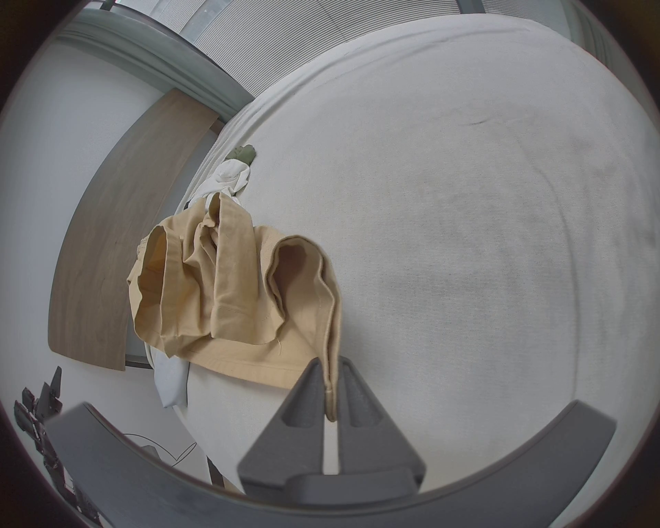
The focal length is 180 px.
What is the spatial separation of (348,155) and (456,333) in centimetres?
19.0

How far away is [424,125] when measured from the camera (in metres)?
0.134

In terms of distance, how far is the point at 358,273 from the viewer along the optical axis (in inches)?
5.19

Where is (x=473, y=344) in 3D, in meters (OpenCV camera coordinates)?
(0.082, 0.046, 0.079)

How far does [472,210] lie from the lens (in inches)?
3.85

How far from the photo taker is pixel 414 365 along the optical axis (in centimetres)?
9.2

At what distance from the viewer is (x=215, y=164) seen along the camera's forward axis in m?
0.532

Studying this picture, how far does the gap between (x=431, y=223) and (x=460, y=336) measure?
0.075 meters

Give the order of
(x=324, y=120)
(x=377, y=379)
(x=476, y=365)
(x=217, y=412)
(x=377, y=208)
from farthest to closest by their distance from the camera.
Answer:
(x=324, y=120), (x=217, y=412), (x=377, y=208), (x=377, y=379), (x=476, y=365)

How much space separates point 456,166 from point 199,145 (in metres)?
1.306

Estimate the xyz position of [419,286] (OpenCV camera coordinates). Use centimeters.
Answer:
(5.7, 1.4, 10.6)

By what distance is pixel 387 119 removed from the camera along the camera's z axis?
6.34 inches

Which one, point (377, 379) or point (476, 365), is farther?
point (377, 379)

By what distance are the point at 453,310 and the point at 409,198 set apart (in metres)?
0.087

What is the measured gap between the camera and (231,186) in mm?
294

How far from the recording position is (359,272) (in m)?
0.132

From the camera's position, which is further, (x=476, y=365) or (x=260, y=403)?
(x=260, y=403)

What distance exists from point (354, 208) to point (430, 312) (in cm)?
10.3

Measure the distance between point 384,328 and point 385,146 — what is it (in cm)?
16.5

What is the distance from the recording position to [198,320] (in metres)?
0.176

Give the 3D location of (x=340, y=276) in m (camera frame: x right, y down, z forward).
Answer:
(0.009, 0.010, 0.140)

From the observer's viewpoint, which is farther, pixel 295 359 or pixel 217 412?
pixel 217 412

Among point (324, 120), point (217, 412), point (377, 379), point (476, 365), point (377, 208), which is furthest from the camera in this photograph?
point (324, 120)
